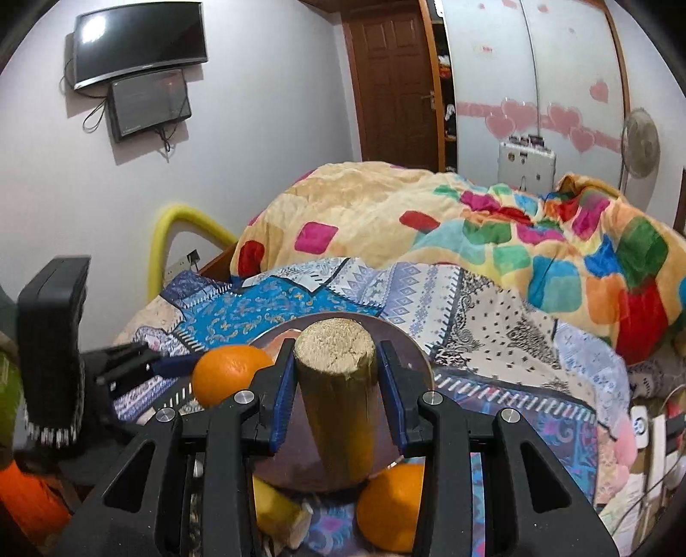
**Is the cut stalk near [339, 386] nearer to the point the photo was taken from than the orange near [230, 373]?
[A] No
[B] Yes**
[B]

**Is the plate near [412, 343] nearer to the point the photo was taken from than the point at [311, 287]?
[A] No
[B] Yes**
[B]

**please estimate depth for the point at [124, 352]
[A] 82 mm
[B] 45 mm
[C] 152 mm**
[C]

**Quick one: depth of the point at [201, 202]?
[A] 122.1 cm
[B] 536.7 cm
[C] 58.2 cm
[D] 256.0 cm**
[A]

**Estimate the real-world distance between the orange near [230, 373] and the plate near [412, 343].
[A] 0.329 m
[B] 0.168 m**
[B]

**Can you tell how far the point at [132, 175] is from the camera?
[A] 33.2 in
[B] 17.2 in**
[A]

